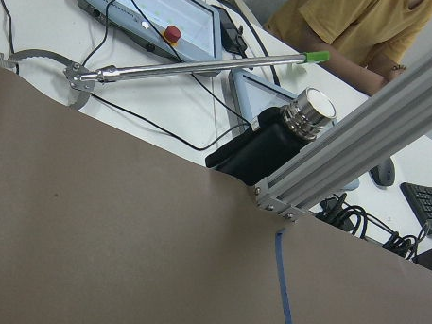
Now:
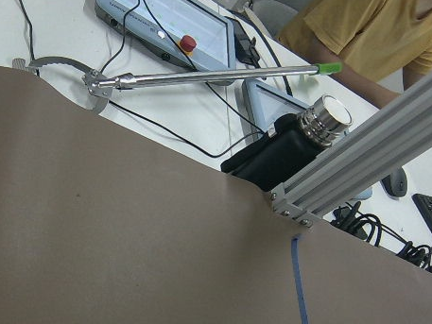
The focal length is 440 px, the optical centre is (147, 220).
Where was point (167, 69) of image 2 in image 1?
[152, 60]
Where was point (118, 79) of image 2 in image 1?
[101, 72]
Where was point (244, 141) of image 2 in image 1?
[230, 133]
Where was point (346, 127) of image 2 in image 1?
[330, 120]
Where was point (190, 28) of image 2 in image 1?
[175, 18]
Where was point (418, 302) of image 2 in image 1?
[403, 294]
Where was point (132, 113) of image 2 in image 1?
[116, 107]
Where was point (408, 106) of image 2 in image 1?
[390, 100]
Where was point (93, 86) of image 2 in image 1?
[74, 79]
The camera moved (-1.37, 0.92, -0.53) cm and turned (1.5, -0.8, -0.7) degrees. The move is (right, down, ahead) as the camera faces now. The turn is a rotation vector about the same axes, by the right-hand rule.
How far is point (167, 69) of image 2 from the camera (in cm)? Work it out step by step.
Same point in image 1: (152, 60)
Lens distortion: small
Without the rotation = (152, 60) rotated by (-1.5, 0.8, 0.7) degrees = (160, 73)
Parallax in x = 160 - 167 = -7 px, too small to triangulate
Estimated depth ≈ 79.4 cm
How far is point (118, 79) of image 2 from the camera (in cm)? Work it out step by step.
Same point in image 1: (101, 72)
Lens distortion: small
Without the rotation = (101, 72) rotated by (-1.5, 0.8, 0.7) degrees = (109, 84)
Parallax in x = 109 - 118 = -9 px, too small to triangulate
Estimated depth ≈ 65.5 cm
